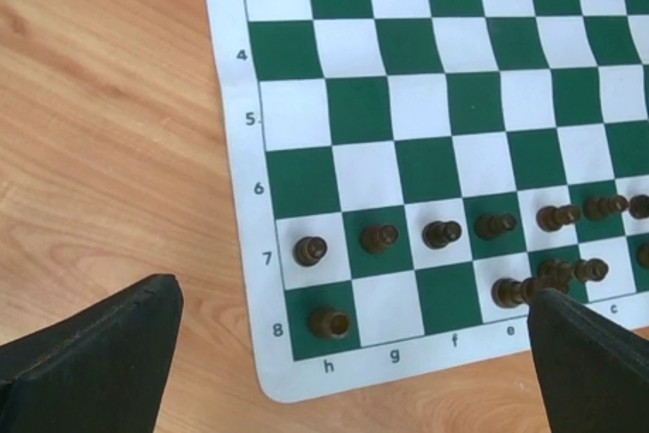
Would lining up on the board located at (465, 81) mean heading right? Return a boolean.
true

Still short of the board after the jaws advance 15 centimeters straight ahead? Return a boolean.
true

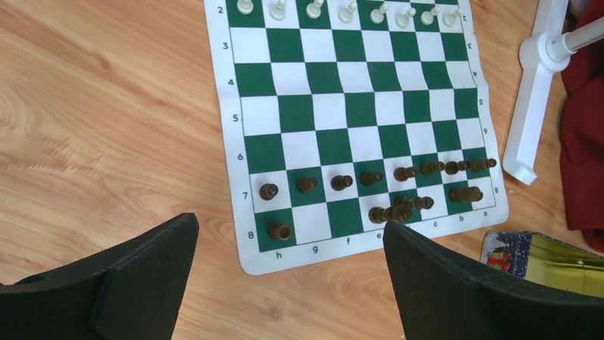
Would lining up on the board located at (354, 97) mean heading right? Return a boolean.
true

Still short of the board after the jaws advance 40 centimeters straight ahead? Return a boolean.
false

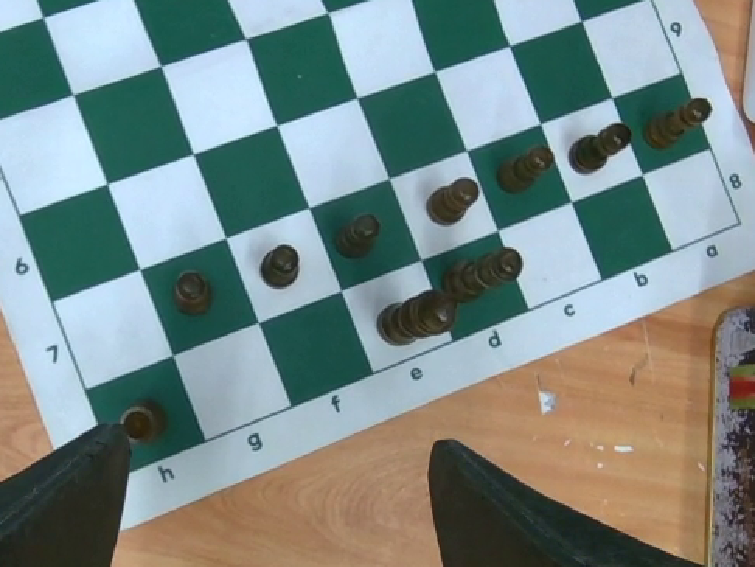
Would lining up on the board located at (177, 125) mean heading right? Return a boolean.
false

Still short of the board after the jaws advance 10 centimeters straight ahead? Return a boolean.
true

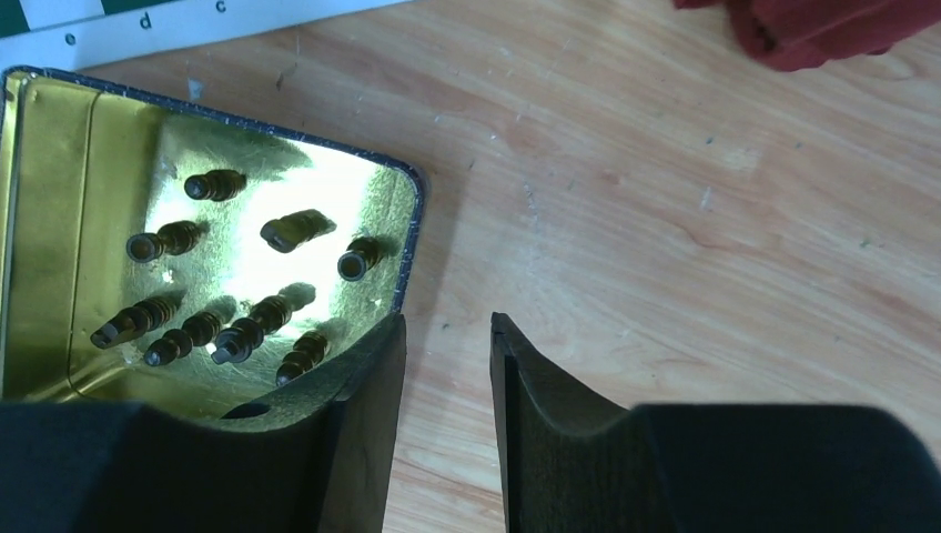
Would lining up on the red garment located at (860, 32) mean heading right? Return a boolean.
true

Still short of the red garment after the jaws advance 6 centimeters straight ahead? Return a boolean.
true

